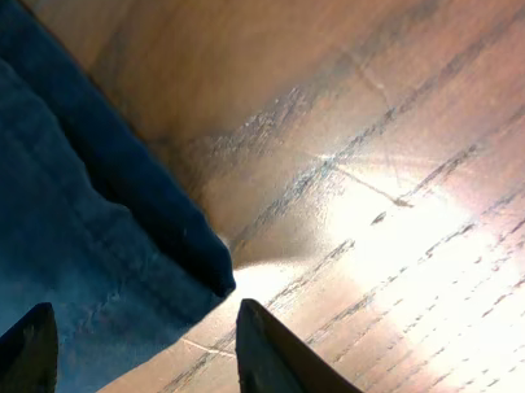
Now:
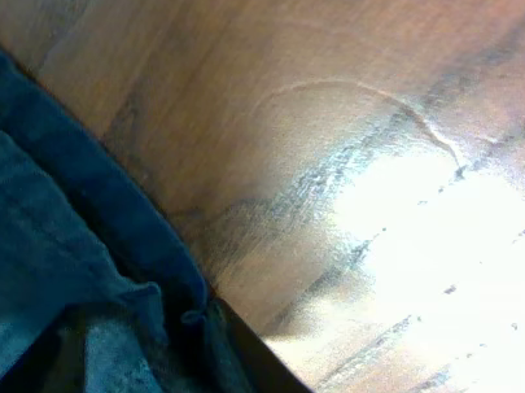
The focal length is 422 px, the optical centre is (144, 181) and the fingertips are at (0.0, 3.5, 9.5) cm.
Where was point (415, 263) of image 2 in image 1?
[350, 195]
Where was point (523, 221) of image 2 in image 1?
[437, 159]
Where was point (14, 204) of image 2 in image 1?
[11, 127]
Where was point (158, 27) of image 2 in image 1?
out of view
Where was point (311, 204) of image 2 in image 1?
[266, 137]
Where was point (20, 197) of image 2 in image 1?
[16, 121]
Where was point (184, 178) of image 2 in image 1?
[158, 110]
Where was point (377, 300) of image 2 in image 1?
[317, 227]
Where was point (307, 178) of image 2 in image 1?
[264, 114]
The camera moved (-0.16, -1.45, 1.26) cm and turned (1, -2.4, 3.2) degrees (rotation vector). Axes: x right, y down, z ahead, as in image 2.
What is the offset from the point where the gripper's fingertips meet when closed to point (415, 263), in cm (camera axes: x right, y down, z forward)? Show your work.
Match in image 1: (350, 195)
Lens distortion: small
Corrected for the turn = (350, 195) rotated by (-1, 2.4, -3.2) degrees = (373, 190)
Shift in y = 190 - 263 = -73 px
Pixels from centre = 190 - 181 = 9 px
Depth = (focal length × move down - pixels from centre × move ahead) / shift = (422 × (-1.45) - 9 × 1.26) / (-73) = (-611.9 - 11.34) / (-73) = -623.24 / (-73) = 8.5 cm
Right of the camera = (x - centre x) × depth / focal length = (415 - 144) × 8.5 / 422 = 5.5 cm
Down from the camera = (y - centre y) × depth / focal length = (263 - 181) × 8.5 / 422 = 1.7 cm
Offset = (right, down, depth) - fingertips = (5.5, 1.7, 8.5) - (0.0, 3.5, 9.5) = (5.5, -1.8, -1.0) cm
Is that point where the fingertips would close? no
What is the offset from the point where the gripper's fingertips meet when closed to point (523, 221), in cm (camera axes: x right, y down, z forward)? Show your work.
Match in image 1: (437, 159)
Lens distortion: small
Corrected for the turn = (437, 159) rotated by (-1, 2.4, -3.2) degrees = (462, 149)
Shift in y = 149 - 221 = -72 px
Pixels from centre = 149 - 181 = -32 px
Depth = (focal length × move down - pixels from centre × move ahead) / shift = (422 × (-1.45) - (-32) × 1.26) / (-72) = (-611.9 - (-40.32)) / (-72) = -571.58 / (-72) = 7.9 cm
Right of the camera = (x - centre x) × depth / focal length = (523 - 144) × 7.9 / 422 = 7.1 cm
Down from the camera = (y - centre y) × depth / focal length = (221 - 181) × 7.9 / 422 = 0.7 cm
Offset = (right, down, depth) - fingertips = (7.1, 0.7, 7.9) - (0.0, 3.5, 9.5) = (7.1, -2.8, -1.6) cm
Is that point where the fingertips would close? no
